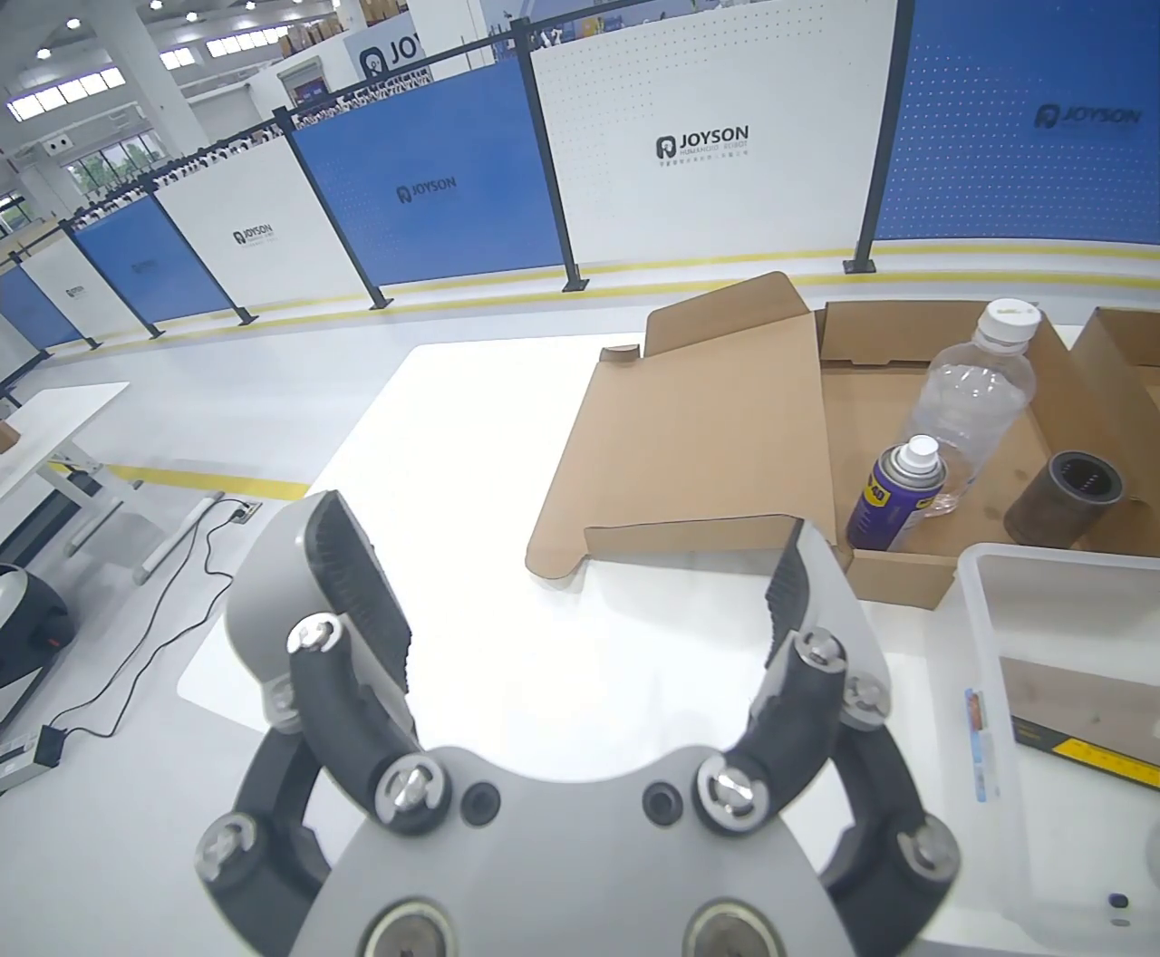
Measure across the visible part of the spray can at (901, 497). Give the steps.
Real size ≈ 4.2 cm
Edges: (869, 477), (922, 511)
Size in pixels = √((922 − 869)² + (511 − 477)²) = 63 px
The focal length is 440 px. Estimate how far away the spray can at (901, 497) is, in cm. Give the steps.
Depth = focal length × real size ÷ size in pixels = 440 × 4.2 ÷ 63 = 29.3 cm
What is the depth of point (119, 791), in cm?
111.2
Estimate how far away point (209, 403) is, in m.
2.679
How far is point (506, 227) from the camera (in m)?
2.421
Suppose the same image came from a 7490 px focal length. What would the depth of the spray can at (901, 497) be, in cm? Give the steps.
Depth = focal length × real size ÷ size in pixels = 7490 × 4.2 ÷ 63 = 499.3 cm
